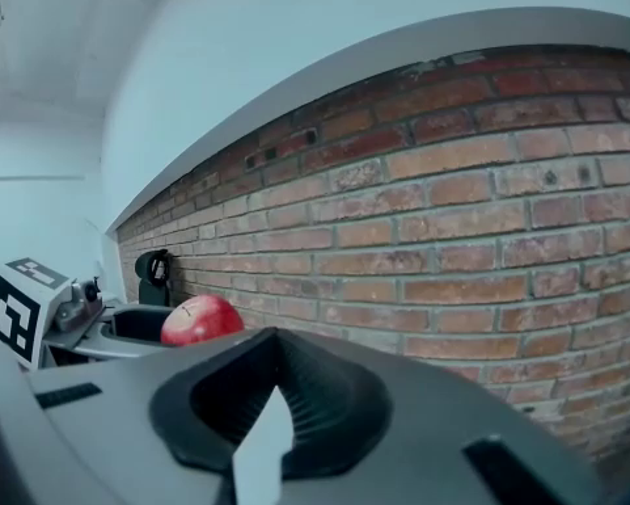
Could you estimate how far the apple at (201,322) is from the camera?
a) 23 cm
b) 6 cm
c) 9 cm
d) 15 cm
d
Could you estimate how far the point at (411,130) is from the camera?
a) 31 cm
b) 45 cm
a
Could you estimate how far the point at (358,325) is from the camera?
a) 152 cm
b) 80 cm
c) 22 cm
d) 42 cm
d
Could you estimate how far the point at (240,298) is from the camera?
a) 37 cm
b) 15 cm
c) 59 cm
d) 23 cm
c
Could you estimate how far the point at (263,109) is from the camera?
a) 34 cm
b) 59 cm
a
Could you estimate how far the point at (422,118) is from the camera?
a) 42 cm
b) 21 cm
c) 30 cm
d) 15 cm
c
quick check: the point at (106,172) or the point at (206,196) closer to cam?
a) the point at (106,172)
b) the point at (206,196)
b
